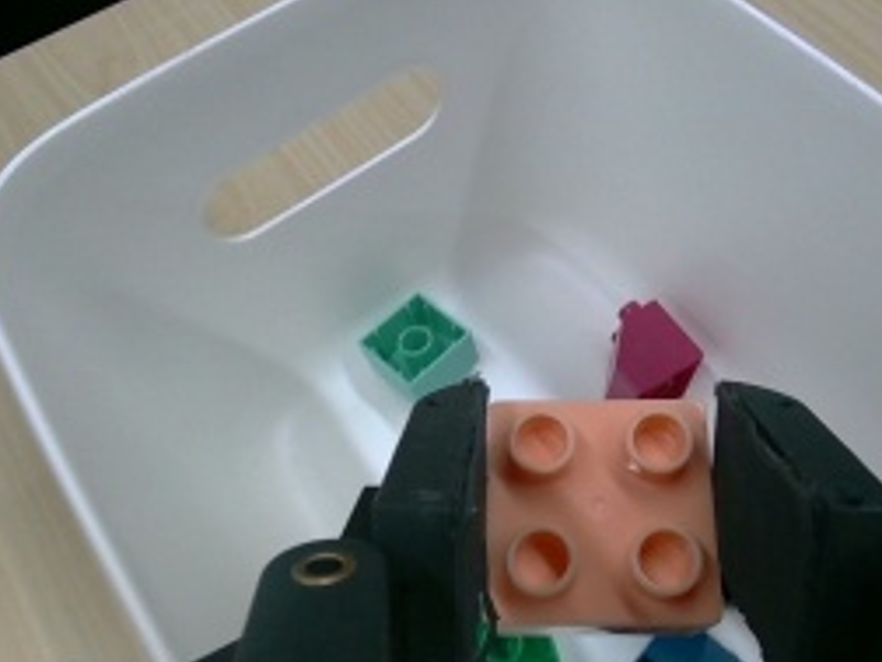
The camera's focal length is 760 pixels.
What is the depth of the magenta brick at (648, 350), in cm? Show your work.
Real size ≈ 3.1 cm
Edge pixels: (614, 350), (701, 350)
Size in pixels = 701 - 614 = 87 px
Depth = focal length × real size / size in pixels = 760 × 3.1 / 87 = 27.1 cm
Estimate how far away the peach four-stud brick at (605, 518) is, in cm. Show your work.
Real size ≈ 3.1 cm
Edge pixels: (605, 401), (605, 628)
Size in pixels = 628 - 401 = 227 px
Depth = focal length × real size / size in pixels = 760 × 3.1 / 227 = 10.4 cm
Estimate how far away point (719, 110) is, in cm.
21.5
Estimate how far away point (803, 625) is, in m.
0.074
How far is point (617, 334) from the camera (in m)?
0.282
